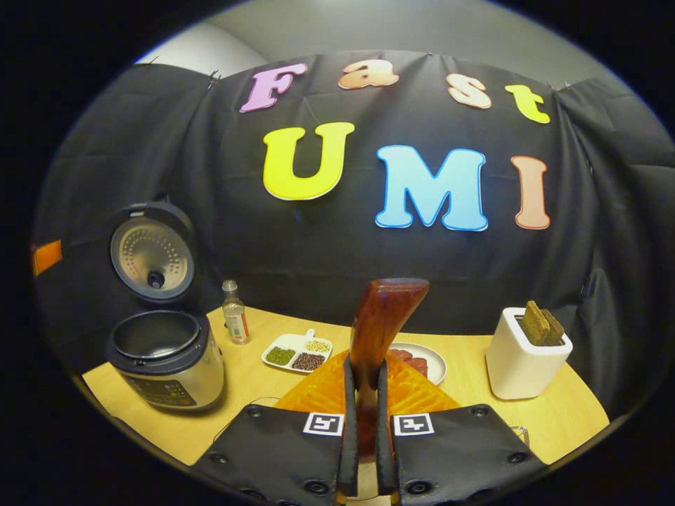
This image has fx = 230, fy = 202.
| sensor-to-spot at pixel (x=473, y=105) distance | 553 mm |
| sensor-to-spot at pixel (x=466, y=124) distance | 574 mm |
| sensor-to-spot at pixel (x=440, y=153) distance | 613 mm |
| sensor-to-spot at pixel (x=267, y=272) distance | 807 mm |
